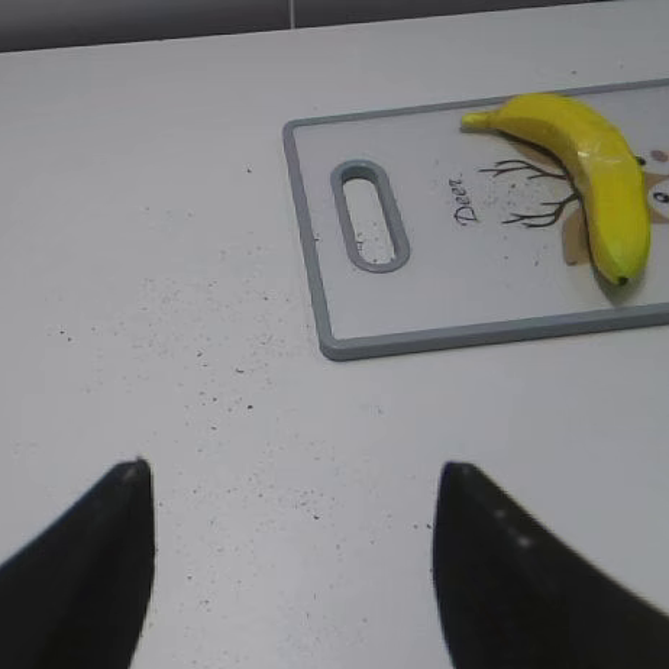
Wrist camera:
**What is the projected distance from the fingertips to the cutting board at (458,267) along the approach direction?
[1] 71.6 centimeters [2] 340.5 centimeters [3] 32.8 centimeters [4] 156.1 centimeters**
3

**Please say if the cutting board is on the left or right of the tool.
[1] right [2] left**
1

